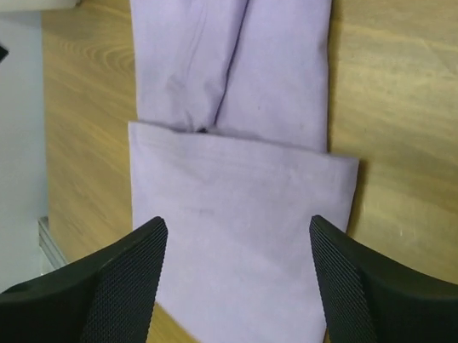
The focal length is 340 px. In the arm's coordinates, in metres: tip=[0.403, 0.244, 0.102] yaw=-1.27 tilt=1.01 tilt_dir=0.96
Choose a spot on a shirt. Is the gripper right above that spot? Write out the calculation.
Shirt: at (231, 229)
Going straight down, the gripper lands at: (334, 197)
Offset right in the image ~ -0.094 m
Offset up in the image ~ -0.039 m
Image right, in the arm's axes = (cos(yaw), sin(yaw)) = (cos(-1.27), sin(-1.27)) = (0.296, -0.955)
Image up, in the arm's axes = (-sin(yaw), cos(yaw)) = (0.955, 0.296)
Move = offset right * image right + offset up * image up = -0.094 * (0.296, -0.955) + (-0.039) * (0.955, 0.296) = (-0.065, 0.078) m
Goal = tip + move = (0.403, 0.244) + (-0.065, 0.078) = (0.338, 0.322) m
Length of the move = sqrt((-0.065)**2 + 0.078**2) = 0.102 m
Lined up (within 0.02 m)? 0.102 >= 0.02, so no
